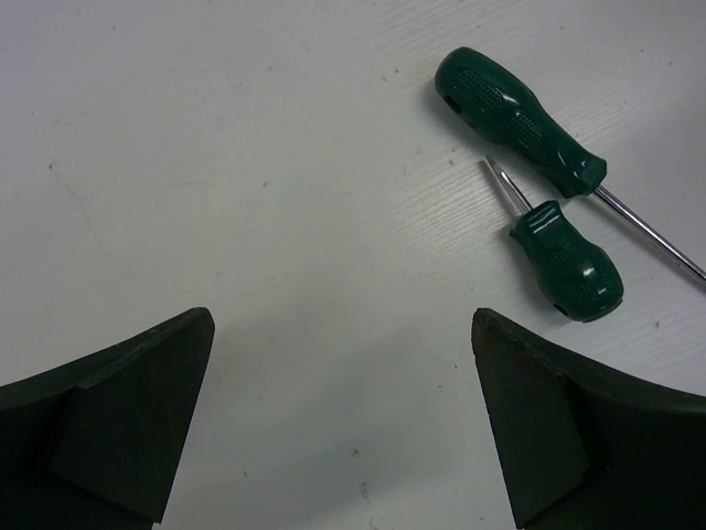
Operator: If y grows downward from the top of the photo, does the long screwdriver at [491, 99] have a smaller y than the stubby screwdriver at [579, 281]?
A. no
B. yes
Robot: B
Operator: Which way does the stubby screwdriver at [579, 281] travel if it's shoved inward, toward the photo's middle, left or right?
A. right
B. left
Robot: B
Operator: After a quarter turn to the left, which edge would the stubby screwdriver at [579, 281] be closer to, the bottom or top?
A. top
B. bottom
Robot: A
